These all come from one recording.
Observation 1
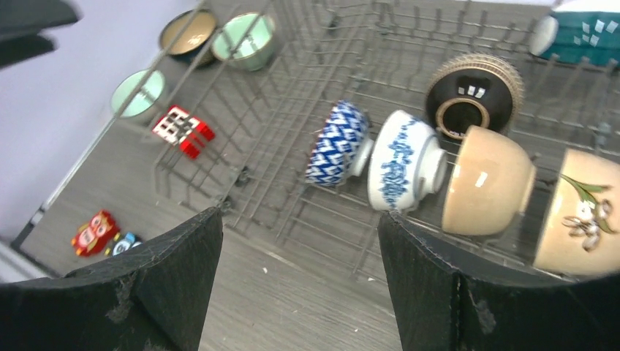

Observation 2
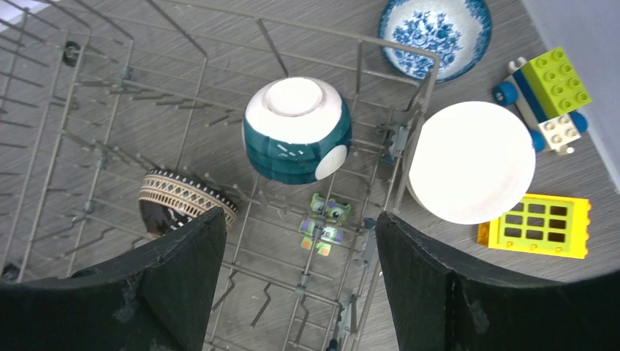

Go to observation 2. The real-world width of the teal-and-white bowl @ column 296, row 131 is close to 10.2 centimeters.
